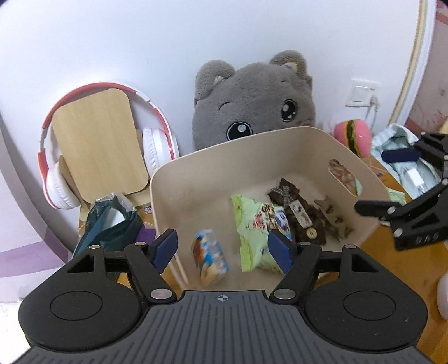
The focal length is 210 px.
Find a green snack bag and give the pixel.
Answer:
(261, 224)

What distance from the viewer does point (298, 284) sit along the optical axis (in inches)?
2.60

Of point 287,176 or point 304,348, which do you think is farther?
point 287,176

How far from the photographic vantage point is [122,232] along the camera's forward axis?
0.900 feet

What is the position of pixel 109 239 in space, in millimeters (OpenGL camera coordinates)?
(-165, -74, -255)

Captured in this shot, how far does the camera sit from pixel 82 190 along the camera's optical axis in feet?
0.93

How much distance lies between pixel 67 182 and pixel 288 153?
0.36 metres

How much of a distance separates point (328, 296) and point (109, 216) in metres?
0.29

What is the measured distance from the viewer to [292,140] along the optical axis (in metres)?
0.32

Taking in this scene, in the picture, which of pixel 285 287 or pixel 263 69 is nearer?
pixel 285 287

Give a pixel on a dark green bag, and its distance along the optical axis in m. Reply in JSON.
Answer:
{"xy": [109, 221], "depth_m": 0.265}

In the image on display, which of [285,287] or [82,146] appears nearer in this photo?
[285,287]

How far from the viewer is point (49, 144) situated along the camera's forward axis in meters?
0.23

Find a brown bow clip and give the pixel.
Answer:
[299,215]

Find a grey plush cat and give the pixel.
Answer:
(252,98)

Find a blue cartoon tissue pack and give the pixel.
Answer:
[210,256]

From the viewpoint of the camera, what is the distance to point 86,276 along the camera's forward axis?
62 mm

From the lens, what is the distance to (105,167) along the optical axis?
28.8 centimetres

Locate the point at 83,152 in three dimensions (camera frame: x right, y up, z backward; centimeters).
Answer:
(-21.4, 5.3, -25.9)

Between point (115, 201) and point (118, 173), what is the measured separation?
1.86 inches

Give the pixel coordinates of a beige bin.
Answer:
(280,146)

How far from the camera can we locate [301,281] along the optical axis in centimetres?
6.8
